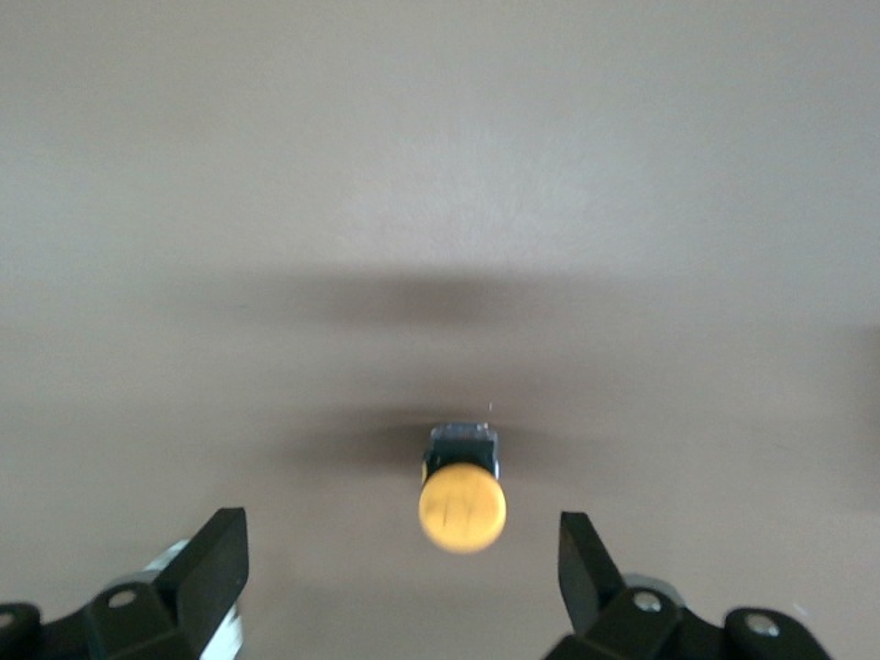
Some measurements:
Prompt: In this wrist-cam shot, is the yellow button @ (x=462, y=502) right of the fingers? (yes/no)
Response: Yes

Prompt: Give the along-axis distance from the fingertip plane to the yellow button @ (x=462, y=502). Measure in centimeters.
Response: 6.5 cm

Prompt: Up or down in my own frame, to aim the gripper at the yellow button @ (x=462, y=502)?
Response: Down

